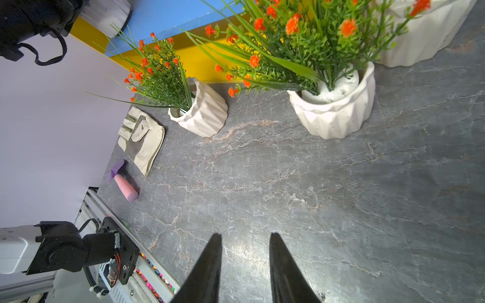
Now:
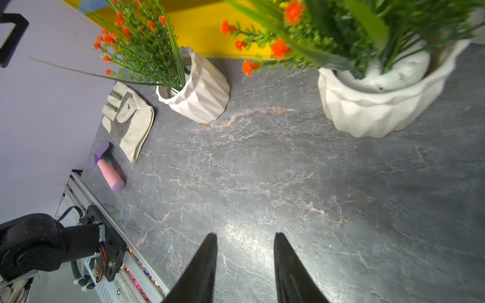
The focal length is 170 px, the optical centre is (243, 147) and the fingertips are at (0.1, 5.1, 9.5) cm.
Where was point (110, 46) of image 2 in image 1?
[137, 80]
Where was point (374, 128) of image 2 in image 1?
[332, 130]
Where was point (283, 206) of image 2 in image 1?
[273, 199]
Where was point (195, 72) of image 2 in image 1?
[199, 96]
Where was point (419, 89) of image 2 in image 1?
[347, 99]
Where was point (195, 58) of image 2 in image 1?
[199, 85]
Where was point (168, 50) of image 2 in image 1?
[178, 80]
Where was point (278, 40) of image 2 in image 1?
[250, 75]
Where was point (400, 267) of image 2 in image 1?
[362, 238]
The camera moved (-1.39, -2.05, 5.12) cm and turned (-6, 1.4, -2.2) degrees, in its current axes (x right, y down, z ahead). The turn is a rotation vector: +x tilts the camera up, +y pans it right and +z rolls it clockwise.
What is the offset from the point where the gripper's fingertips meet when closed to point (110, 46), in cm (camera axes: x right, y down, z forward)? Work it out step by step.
In image 1: (137, 80)
Lens distortion: small
Without the rotation = (137, 80) rotated by (6, -1.4, 2.2) degrees = (129, 53)
Shift in x = 129 - 110 = 19 px
Pixels from centre = 129 - 243 = -114 px
Depth = (focal length · move right - pixels from centre · move ahead) / shift = (170 · (-1.39) - (-114) · 5.12) / 19 = (-236.3 - (-583.68)) / 19 = 347.38 / 19 = 18.3 cm
Right of the camera ≈ -14.3 cm
Down from the camera ≈ -10.2 cm
Offset = (right, down, depth) - fingertips = (-14.3, -10.2, 18.3) - (0.1, 5.1, 9.5) = (-14.4, -15.3, 8.8) cm
Would the fingertips close on that exact spot? no
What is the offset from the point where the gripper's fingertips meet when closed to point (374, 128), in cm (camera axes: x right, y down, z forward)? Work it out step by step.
In image 1: (332, 130)
Lens distortion: small
Without the rotation = (332, 130) rotated by (6, -1.4, 2.2) degrees = (329, 115)
Shift in x = 329 - 374 = -45 px
Pixels from centre = 329 - 243 = 86 px
Depth = (focal length · move right - pixels from centre · move ahead) / shift = (170 · (-1.39) - 86 · 5.12) / (-45) = (-236.3 - 440.32) / (-45) = -676.62 / (-45) = 15.0 cm
Right of the camera ≈ 11.6 cm
Down from the camera ≈ -1.5 cm
Offset = (right, down, depth) - fingertips = (11.6, -1.5, 15.0) - (0.1, 5.1, 9.5) = (11.5, -6.6, 5.5) cm
Would the fingertips close on that exact spot? no
